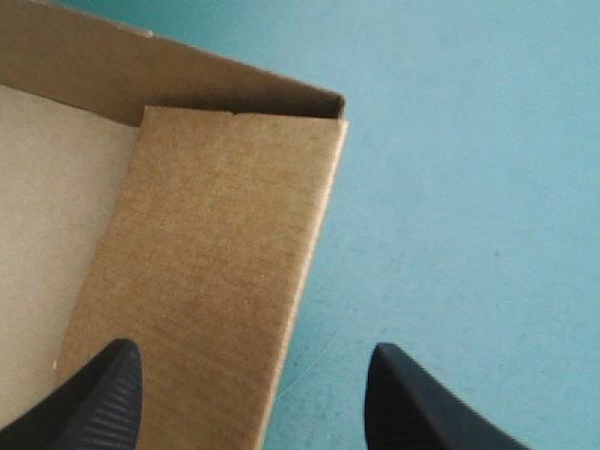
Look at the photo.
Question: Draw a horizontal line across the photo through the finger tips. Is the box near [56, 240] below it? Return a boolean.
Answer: false

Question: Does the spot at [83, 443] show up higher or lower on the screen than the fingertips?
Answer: lower

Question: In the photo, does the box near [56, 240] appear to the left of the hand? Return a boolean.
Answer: true

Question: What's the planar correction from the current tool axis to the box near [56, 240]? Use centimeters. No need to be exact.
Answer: 10 centimeters left; 2 centimeters down

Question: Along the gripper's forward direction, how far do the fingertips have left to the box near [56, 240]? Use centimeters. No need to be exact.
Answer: about 15 centimeters

